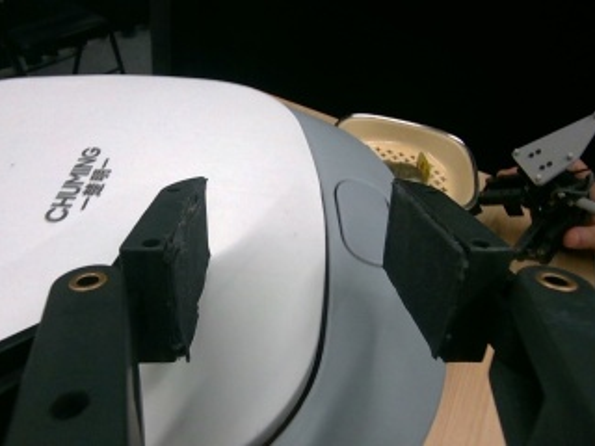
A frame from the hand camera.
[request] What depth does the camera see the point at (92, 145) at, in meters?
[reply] 0.145
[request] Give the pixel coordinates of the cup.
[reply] Not in the image.
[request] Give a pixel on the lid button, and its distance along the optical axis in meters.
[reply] (361, 223), 0.136m
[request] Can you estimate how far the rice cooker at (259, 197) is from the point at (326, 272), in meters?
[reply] 0.035
